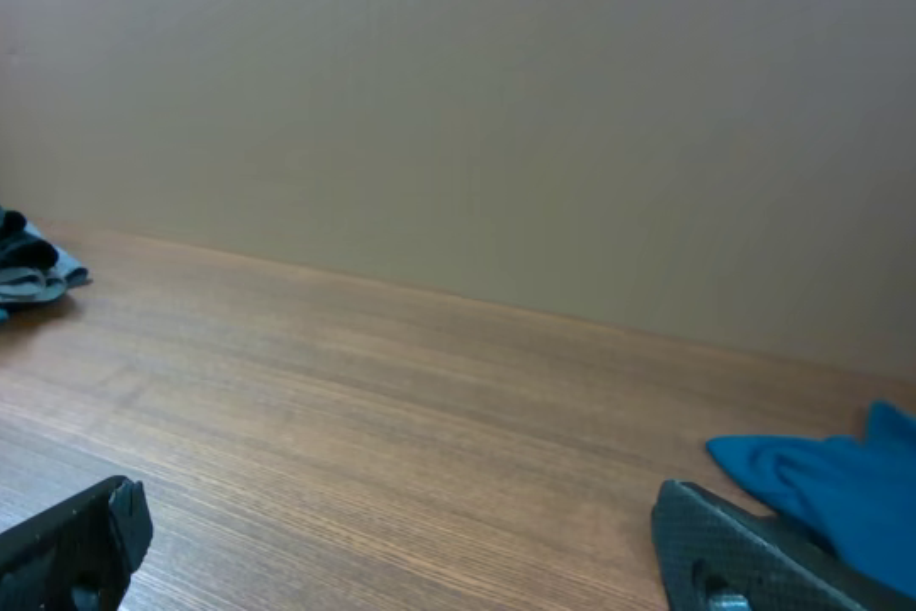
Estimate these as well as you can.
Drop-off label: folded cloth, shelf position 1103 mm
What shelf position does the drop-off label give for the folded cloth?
1103 mm

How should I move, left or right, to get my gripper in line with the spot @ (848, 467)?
Right.

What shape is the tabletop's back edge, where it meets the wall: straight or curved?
The back edge of the tabletop is straight.

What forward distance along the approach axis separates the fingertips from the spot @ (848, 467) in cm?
21.8 cm.

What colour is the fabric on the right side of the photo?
The fabric on the right is blue.

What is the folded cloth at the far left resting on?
the wooden surface

